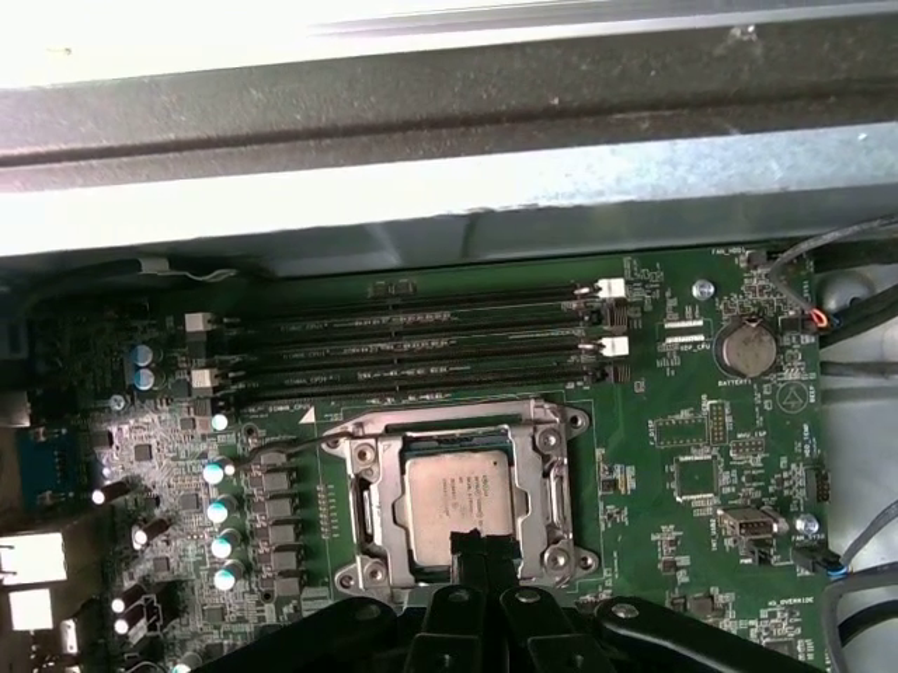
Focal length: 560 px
Operator: Measure the width of the coin battery from the image.
Robot: 2.3 cm
Operator: How far away from the viewer does the cpu cover sit?
Robot: 21.2 cm
